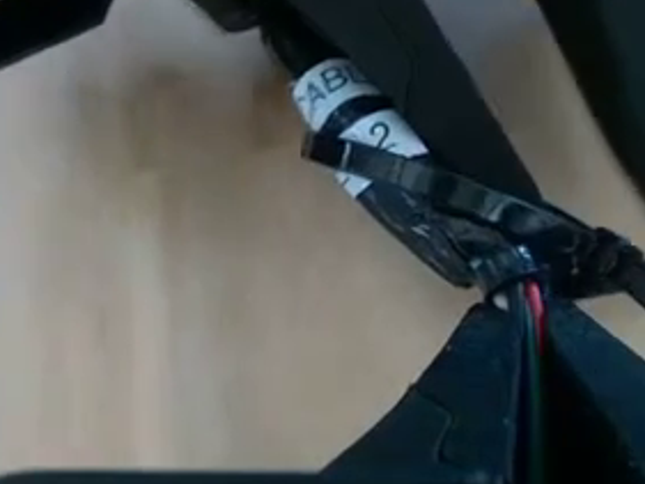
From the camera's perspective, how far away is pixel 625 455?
5.9 cm

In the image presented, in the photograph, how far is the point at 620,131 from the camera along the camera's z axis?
0.133 metres

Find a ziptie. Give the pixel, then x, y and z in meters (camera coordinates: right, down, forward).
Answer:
(471, 212), at (0.025, -0.005, 0.124)

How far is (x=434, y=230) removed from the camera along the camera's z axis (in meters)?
0.129

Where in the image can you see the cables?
(522, 363)

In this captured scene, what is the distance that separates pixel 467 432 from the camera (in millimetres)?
65

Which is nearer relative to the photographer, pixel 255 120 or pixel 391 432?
pixel 391 432

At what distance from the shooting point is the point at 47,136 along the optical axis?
217mm

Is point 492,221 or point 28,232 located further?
point 28,232

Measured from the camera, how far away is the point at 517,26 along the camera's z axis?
18.9 centimetres

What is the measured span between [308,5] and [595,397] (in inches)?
3.23

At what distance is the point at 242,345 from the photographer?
18.5 centimetres

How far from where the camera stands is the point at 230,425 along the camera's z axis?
179 millimetres

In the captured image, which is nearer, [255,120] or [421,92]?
[421,92]

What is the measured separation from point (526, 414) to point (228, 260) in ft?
0.389

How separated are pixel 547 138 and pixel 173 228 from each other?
0.098 metres

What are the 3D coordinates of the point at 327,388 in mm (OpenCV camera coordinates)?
(2, 34, 176)

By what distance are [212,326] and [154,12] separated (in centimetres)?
9.7

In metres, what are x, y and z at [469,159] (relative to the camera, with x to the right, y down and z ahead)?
(0.025, -0.014, 0.126)
